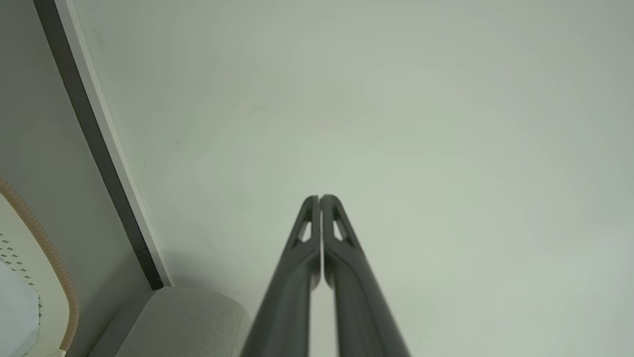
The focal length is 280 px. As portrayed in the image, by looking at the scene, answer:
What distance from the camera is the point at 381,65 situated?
511 millimetres

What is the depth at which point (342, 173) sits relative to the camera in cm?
62.8

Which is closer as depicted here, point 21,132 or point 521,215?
point 21,132

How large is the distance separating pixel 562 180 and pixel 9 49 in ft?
3.549

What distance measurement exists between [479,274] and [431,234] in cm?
21.0

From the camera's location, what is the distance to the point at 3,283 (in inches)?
14.01

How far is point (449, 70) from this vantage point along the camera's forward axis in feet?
1.682

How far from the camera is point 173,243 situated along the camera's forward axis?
75.3 centimetres

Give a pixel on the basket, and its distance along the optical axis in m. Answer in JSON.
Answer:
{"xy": [12, 239], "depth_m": 0.346}

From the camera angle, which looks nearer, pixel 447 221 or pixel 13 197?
pixel 13 197

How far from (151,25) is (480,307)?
108.8cm

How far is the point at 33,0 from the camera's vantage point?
0.460 m

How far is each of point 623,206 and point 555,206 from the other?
157 millimetres

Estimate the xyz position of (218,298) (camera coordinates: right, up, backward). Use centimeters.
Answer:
(-24.4, -29.6, -68.9)

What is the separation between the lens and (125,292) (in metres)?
0.724

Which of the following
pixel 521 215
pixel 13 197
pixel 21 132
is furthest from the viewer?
pixel 521 215

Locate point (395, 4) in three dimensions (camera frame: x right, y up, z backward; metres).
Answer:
(0.129, 0.285, -0.463)

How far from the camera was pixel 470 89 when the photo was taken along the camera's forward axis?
52.7 centimetres
